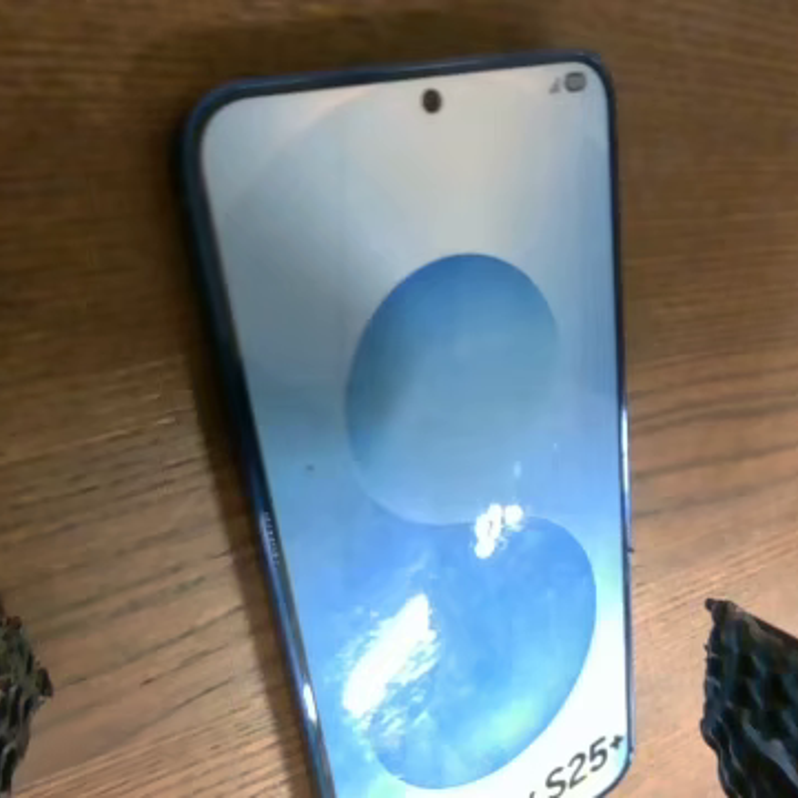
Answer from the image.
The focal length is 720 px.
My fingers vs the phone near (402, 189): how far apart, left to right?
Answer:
0.5 cm right
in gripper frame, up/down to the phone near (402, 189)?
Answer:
5.4 cm up
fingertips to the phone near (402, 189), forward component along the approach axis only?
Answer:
~3.7 cm
